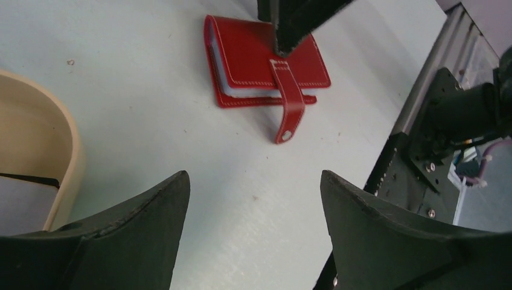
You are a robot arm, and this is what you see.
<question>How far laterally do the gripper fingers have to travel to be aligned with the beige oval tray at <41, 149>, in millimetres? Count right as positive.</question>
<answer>-125</answer>
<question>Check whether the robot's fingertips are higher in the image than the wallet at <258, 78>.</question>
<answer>no</answer>
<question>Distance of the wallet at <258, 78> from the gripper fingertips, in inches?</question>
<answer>3.5</answer>
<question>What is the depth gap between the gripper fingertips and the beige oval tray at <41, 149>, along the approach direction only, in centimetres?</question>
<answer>1.3</answer>
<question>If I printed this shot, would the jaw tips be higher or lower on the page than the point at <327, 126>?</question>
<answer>lower</answer>
